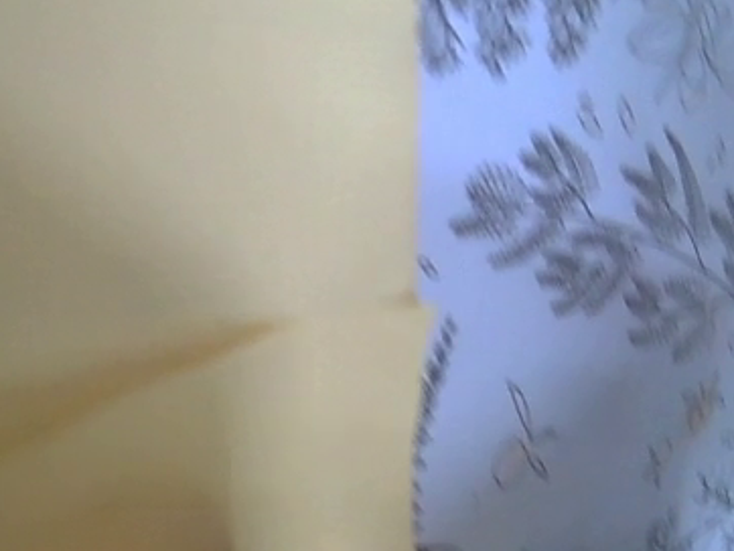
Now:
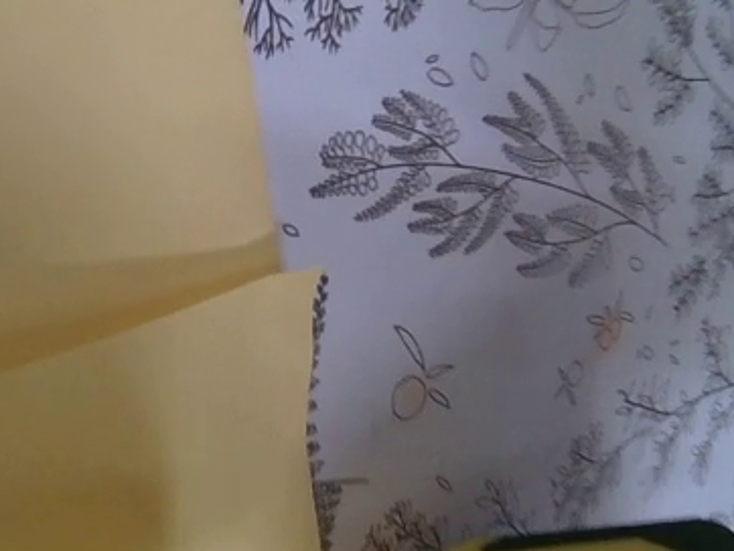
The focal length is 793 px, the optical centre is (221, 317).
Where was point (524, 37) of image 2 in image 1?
[670, 90]
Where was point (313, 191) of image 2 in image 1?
[456, 228]
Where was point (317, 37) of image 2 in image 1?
[485, 62]
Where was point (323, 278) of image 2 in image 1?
[449, 322]
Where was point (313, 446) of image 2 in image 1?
[416, 506]
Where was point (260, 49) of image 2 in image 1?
[429, 65]
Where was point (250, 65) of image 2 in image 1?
[417, 80]
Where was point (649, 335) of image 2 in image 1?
out of view
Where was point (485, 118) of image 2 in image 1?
[623, 172]
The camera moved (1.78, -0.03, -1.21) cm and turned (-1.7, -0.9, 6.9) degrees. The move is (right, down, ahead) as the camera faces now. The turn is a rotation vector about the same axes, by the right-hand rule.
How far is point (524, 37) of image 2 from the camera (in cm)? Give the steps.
Match in image 1: (670, 90)
Lens distortion: small
Corrected for the turn = (670, 90) rotated by (1.7, 0.9, -6.9) degrees = (659, 8)
Shift in x = 659 − 524 = 135 px
Pixels from centre = 659 − 221 = 438 px
Depth = (focal length × move right − pixels from centre × move ahead) ÷ shift = (793 × 1.78 − 438 × (-1.21)) ÷ 135 = (1411.54 − (-529.98)) ÷ 135 = 1941.52 ÷ 135 = 14.4 cm
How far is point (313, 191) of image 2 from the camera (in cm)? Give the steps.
Match in image 1: (456, 228)
Lens distortion: small
Corrected for the turn = (456, 228) rotated by (1.7, 0.9, -6.9) degrees = (457, 175)
Shift in x = 457 − 313 = 144 px
Pixels from centre = 457 − 221 = 236 px
Depth = (focal length × move right − pixels from centre × move ahead) ÷ shift = (793 × 1.78 − 236 × (-1.21)) ÷ 144 = (1411.54 − (-285.56)) ÷ 144 = 1697.1 ÷ 144 = 11.8 cm
